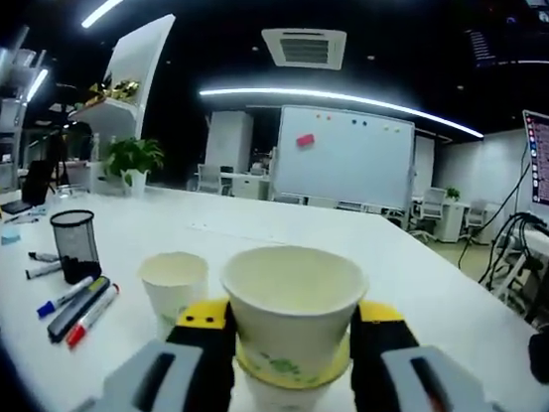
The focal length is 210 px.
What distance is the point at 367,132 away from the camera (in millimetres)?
1165

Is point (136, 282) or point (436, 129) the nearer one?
point (136, 282)

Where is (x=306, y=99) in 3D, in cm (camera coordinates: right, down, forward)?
(73.1, -259.0, 458.8)

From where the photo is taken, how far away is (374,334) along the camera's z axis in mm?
69

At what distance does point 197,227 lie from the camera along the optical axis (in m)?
0.570

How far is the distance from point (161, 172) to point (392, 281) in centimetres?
508.6

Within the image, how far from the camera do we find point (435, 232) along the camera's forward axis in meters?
3.088

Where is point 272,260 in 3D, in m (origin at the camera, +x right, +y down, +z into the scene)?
(-0.001, 0.030, 0.112)

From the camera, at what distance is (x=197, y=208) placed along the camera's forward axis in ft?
2.629

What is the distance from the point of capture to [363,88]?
10.581ft

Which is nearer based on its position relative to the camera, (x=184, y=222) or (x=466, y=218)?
(x=184, y=222)

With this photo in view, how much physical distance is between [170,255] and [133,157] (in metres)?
0.902

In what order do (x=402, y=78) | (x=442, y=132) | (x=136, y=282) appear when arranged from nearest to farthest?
(x=136, y=282)
(x=402, y=78)
(x=442, y=132)

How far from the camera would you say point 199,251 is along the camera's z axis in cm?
41.3

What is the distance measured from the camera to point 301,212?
0.920m

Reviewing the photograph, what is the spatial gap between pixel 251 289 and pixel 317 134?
1.283 m

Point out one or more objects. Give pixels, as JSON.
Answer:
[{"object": "paper cup", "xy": [293, 295]}, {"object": "pen holder", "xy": [75, 243]}, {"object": "markers", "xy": [79, 310]}]

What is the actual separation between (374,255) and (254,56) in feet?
10.580
